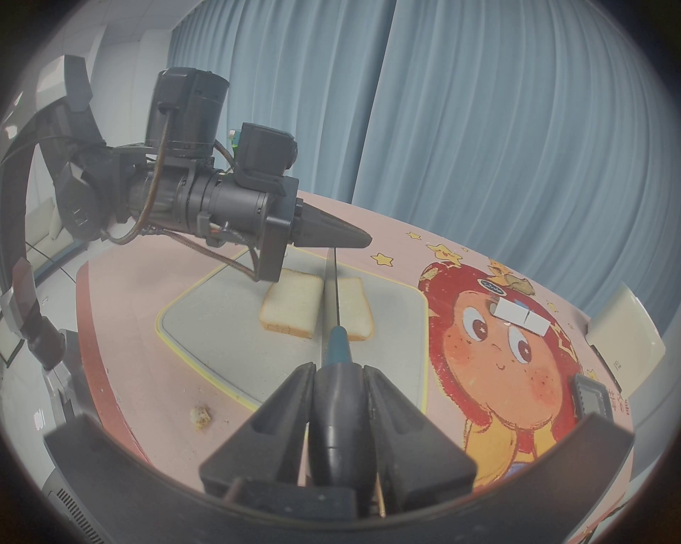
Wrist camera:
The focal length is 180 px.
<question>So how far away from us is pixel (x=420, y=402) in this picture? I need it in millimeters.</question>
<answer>123 millimetres</answer>
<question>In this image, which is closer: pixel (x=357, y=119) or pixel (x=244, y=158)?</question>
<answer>pixel (x=244, y=158)</answer>
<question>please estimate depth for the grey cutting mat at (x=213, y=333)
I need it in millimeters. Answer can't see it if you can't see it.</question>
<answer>142 millimetres</answer>
